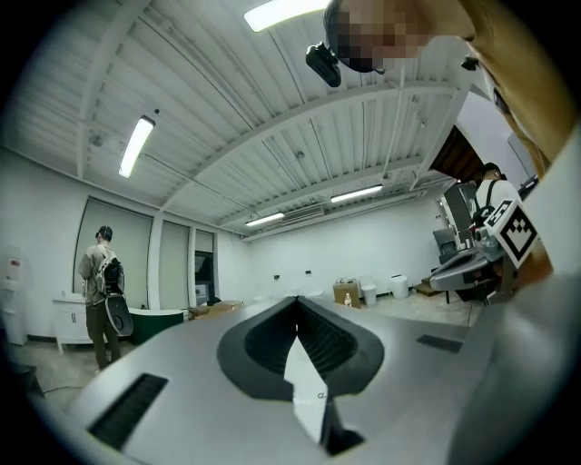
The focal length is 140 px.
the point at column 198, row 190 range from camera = 2.40 meters
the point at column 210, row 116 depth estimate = 1.18 meters
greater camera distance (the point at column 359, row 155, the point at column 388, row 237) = the point at column 388, row 237
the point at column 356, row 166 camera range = 2.46 meters
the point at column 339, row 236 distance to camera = 4.00 meters
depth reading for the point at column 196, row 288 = 3.07 meters
